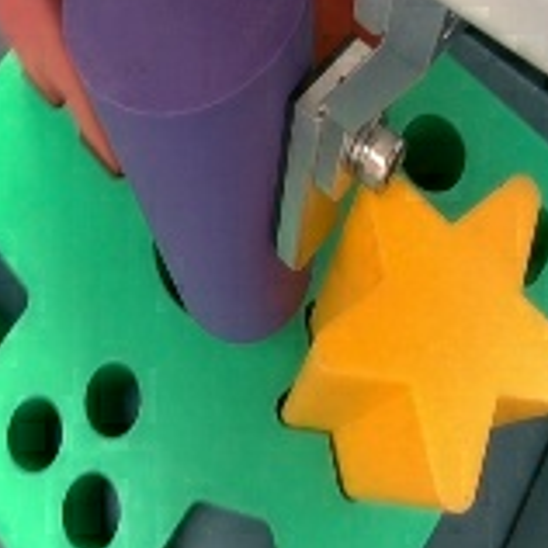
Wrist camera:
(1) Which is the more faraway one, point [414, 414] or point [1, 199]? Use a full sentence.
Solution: Of point [414, 414] and point [1, 199], the one farther from the camera is point [1, 199].
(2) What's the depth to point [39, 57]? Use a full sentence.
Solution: The z-distance from the camera to point [39, 57] is 0.186m.
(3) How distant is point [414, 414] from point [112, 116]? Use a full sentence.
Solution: A straight line from point [112, 116] to point [414, 414] would be 0.072m long.
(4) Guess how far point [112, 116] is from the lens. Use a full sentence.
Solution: Measured from the camera, point [112, 116] is 0.100m away.
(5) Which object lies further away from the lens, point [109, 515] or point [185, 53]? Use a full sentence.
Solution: Out of point [109, 515] and point [185, 53], the one further from the camera is point [109, 515].
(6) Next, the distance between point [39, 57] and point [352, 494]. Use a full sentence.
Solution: The direct distance between point [39, 57] and point [352, 494] works out to 0.160m.
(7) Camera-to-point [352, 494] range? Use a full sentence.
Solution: From the lens, point [352, 494] is about 0.191m away.
